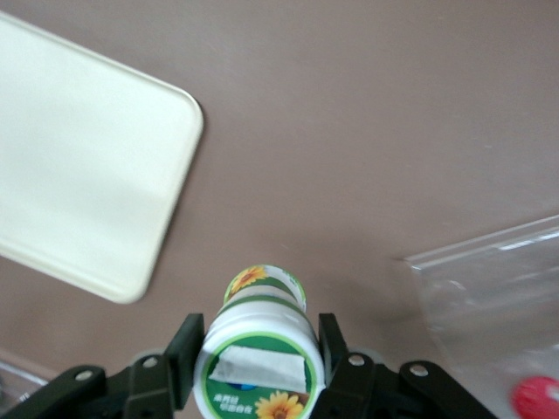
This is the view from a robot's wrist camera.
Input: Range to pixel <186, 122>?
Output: 14.9 inches
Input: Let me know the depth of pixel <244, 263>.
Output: 15.9 inches
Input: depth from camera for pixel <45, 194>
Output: 15.8 inches
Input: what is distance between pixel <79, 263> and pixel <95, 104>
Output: 7.6 inches
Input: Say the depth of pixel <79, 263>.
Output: 16.3 inches
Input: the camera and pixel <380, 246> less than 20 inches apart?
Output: Yes
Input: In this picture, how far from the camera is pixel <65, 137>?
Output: 15.3 inches
